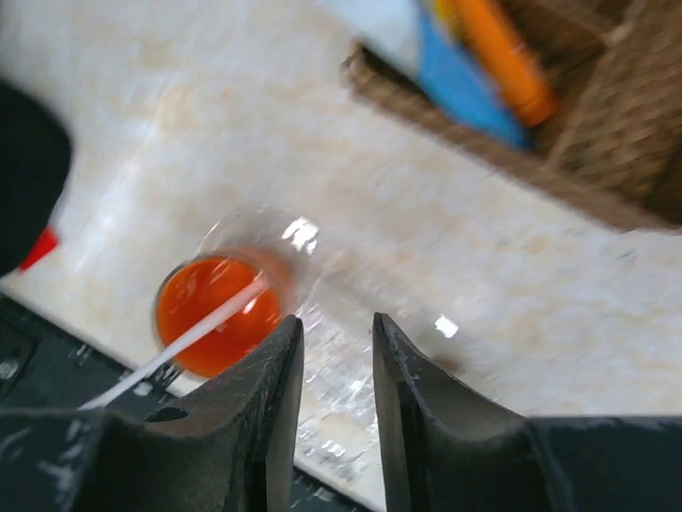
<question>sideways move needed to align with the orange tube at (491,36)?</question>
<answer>Roughly 10.0 centimetres to the right.</answer>
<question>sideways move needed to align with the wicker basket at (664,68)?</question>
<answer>Roughly 25.7 centimetres to the right.</answer>
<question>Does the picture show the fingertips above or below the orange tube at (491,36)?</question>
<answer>The fingertips appear below the orange tube at (491,36) in the picture.</answer>
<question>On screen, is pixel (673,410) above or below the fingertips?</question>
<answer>In the image, pixel (673,410) is below the fingertips.</answer>
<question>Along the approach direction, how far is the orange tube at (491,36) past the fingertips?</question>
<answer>Approx. 23.2 centimetres.</answer>
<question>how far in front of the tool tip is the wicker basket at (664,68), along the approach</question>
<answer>Approx. 27.1 centimetres.</answer>
